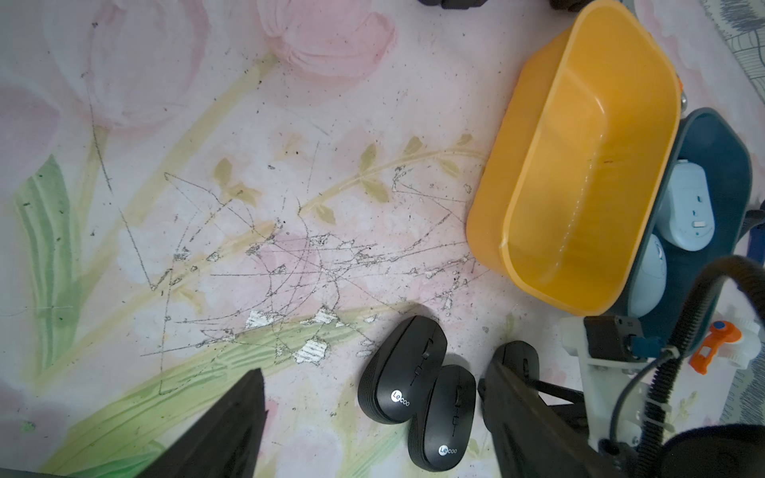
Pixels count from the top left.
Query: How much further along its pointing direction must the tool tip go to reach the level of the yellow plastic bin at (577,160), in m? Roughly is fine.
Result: Ignoring sideways offset, the yellow plastic bin at (577,160) is ahead of the fingertips along the gripper's pointing direction by 0.25 meters.
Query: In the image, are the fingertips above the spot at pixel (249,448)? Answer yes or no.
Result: Yes.
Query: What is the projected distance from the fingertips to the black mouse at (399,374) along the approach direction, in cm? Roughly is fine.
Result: Moving straight along its axis, the tool tip reaches the level of the black mouse at (399,374) after 9 centimeters.
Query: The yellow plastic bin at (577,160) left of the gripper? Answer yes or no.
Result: No.
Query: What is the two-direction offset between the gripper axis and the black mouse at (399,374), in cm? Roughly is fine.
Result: The in-plane displacement from the gripper axis to the black mouse at (399,374) amounts to 2 centimeters right and 12 centimeters down.
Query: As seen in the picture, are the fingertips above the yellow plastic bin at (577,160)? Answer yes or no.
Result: No.
